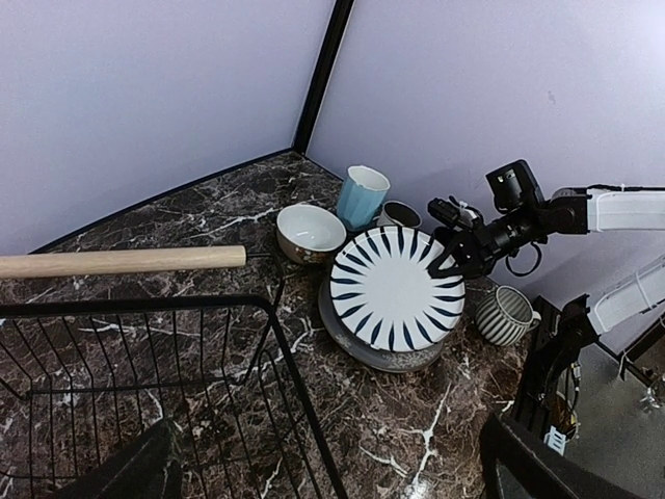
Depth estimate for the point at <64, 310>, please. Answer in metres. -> 0.244m
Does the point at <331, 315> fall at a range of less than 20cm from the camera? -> nope
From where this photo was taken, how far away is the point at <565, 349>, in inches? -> 19.1in
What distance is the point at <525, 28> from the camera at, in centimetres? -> 52.1cm
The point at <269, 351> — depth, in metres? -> 0.450m
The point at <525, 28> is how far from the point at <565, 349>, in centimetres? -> 59.6cm
